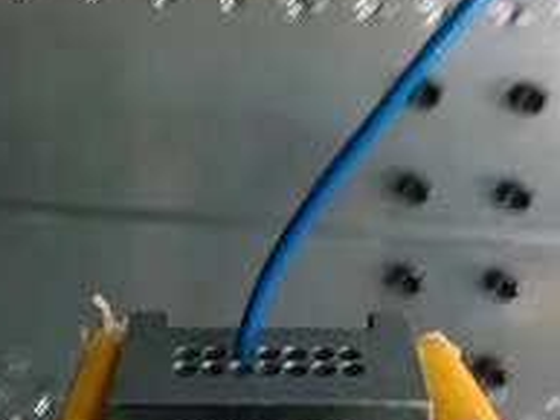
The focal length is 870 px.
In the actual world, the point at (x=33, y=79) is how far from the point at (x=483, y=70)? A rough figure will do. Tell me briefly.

It comes to 5 inches.

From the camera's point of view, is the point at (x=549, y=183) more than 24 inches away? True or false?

false

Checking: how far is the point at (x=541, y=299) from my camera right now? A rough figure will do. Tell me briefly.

I'd say 11 inches.

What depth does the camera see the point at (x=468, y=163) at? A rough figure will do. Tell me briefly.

That's 11 inches.

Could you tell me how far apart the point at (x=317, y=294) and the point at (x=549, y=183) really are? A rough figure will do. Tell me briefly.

Somewhere around 3 inches.

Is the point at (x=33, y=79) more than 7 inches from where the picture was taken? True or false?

true

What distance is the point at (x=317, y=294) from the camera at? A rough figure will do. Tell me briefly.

The depth is 11 inches.

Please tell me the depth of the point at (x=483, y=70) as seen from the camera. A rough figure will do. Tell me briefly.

Looks like 10 inches.

